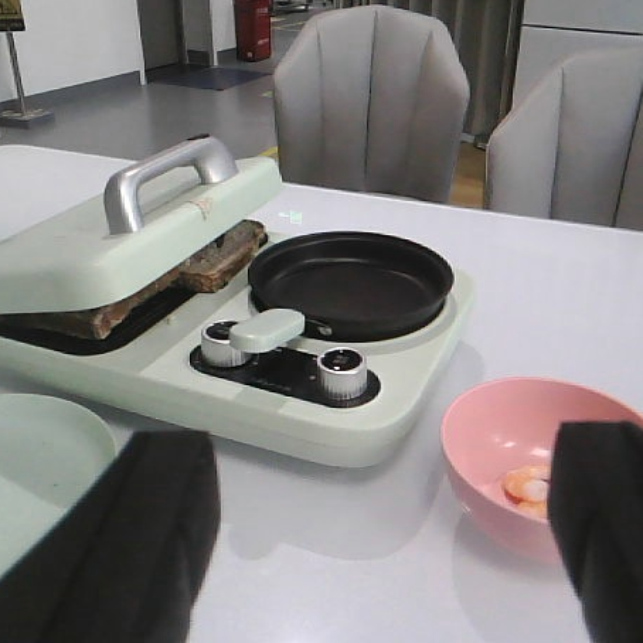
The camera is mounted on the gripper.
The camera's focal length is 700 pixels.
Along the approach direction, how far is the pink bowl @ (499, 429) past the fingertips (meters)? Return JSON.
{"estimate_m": 0.288}
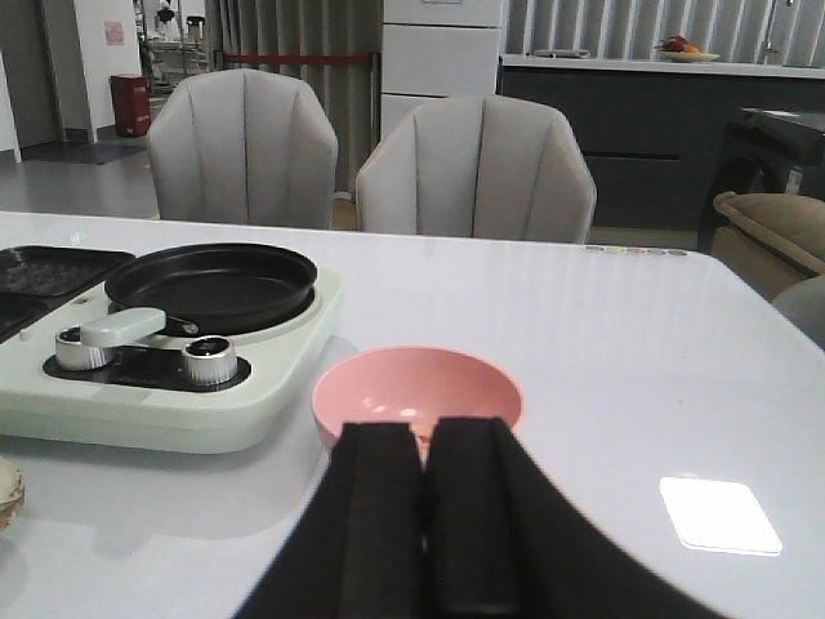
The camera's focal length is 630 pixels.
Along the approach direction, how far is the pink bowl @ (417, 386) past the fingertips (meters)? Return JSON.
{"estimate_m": 0.293}
